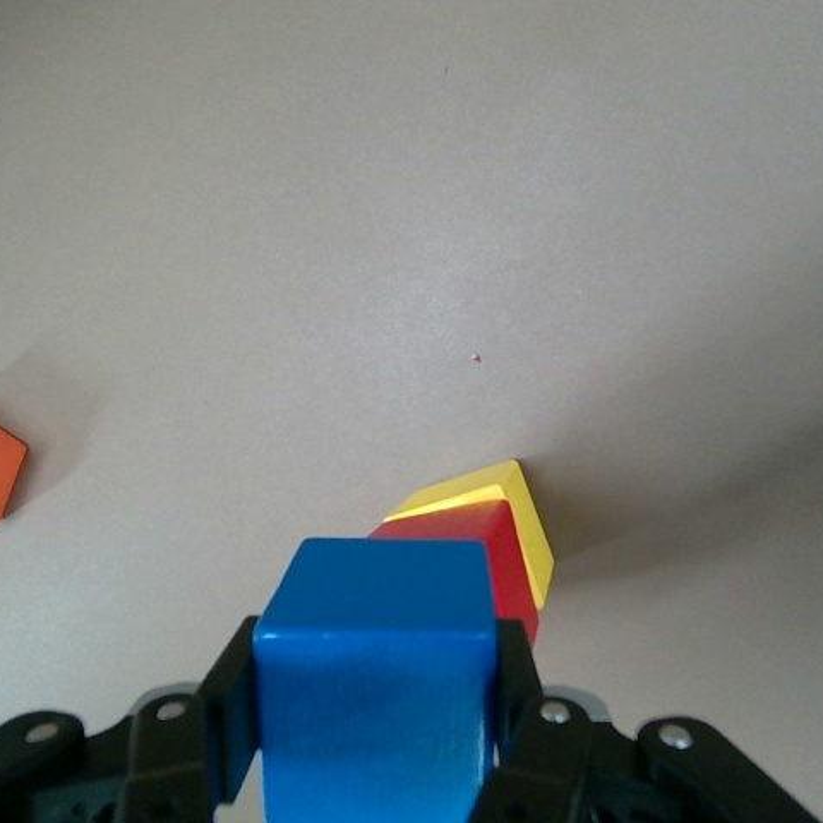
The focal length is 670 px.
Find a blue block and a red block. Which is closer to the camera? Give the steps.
Blue block: at (376, 678), depth: about 13.1 cm
Red block: at (515, 575), depth: about 21.6 cm
Comparison: 13.1 < 21.6
Answer: blue block
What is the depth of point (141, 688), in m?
0.36
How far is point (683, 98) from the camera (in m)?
0.25
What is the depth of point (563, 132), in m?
0.26
